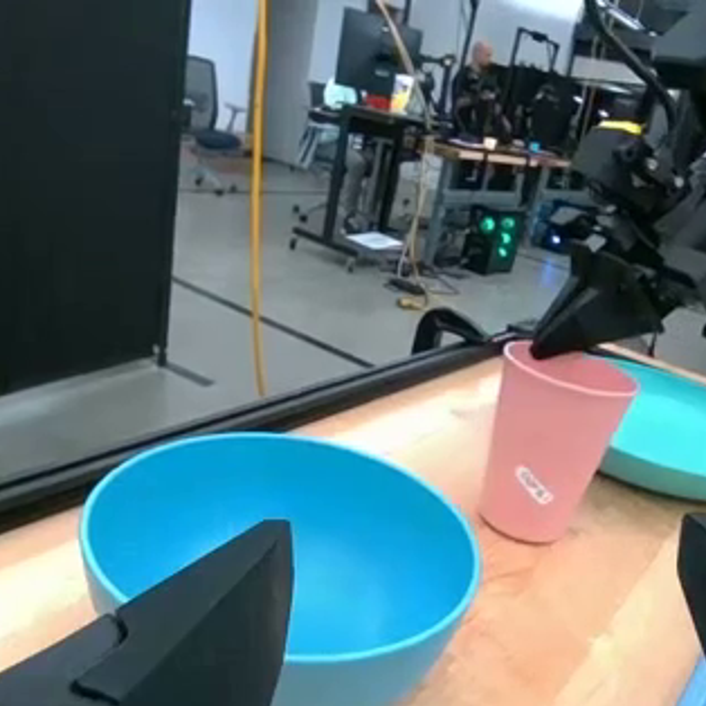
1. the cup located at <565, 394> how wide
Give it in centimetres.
6.5 centimetres
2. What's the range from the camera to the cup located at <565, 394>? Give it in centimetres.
40.0 centimetres
